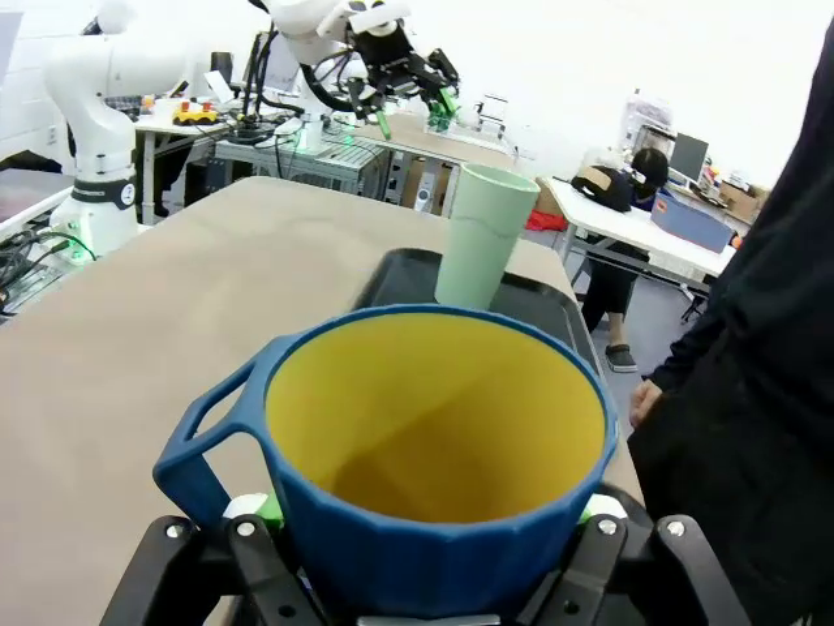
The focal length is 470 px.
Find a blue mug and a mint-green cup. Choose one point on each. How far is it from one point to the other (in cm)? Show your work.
Blue mug: at (435, 440), depth ≈ 13.5 cm
Mint-green cup: at (493, 201), depth ≈ 45.5 cm
Difference in the image plane ≈ 16.9 cm
Depth difference = 45.5 - 13.5 = 32.0 cm
Total distance = sqrt(difference in the image plane^2 + depth difference^2) = sqrt(16.9^2 + 32.0^2) = 36.2 cm
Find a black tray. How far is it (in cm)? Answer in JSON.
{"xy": [404, 279], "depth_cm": 58.1}
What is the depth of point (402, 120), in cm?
202.8
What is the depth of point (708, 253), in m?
1.302
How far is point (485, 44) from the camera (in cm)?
389.7
